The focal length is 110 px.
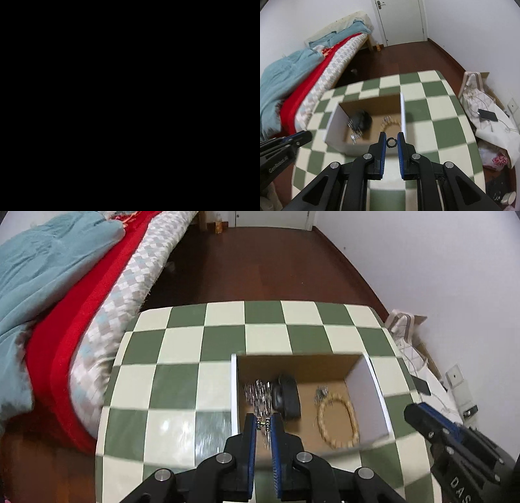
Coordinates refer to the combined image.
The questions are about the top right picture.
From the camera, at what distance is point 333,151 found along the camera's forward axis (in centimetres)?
25.1

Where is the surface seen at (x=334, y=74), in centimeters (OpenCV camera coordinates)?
(-37.4, -21.0, 64.1)

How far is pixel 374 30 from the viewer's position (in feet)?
5.628

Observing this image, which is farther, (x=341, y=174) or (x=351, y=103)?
(x=351, y=103)

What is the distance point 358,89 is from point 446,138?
1.134 ft

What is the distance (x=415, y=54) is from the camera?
59.16 inches

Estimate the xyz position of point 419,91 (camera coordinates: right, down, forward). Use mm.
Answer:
(92, -45, 331)

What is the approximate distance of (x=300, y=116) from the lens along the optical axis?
0.371 metres

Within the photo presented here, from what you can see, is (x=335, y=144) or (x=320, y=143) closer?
(x=335, y=144)

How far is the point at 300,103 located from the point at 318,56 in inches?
20.04

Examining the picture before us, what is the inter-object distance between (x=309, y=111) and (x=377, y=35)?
196.8cm

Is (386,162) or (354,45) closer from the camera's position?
(386,162)

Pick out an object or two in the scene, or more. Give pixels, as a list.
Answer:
- small black ring [391,142]
- phone [487,115]

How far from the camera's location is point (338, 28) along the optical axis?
1.513 meters

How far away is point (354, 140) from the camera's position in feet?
0.852

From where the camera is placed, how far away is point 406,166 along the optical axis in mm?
65

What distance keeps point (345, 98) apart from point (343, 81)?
116.0cm

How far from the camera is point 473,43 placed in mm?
620
